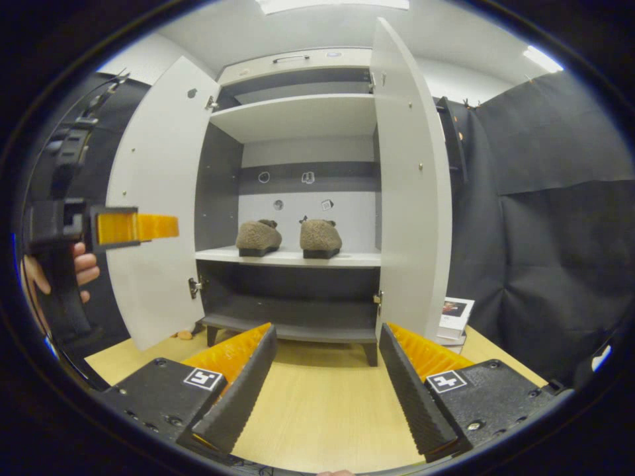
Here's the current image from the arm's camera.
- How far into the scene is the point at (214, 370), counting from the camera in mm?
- 78mm.
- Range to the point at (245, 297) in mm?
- 648mm.
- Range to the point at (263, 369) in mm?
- 102mm.
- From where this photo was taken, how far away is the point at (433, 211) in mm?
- 169mm.
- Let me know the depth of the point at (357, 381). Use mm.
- 365mm.
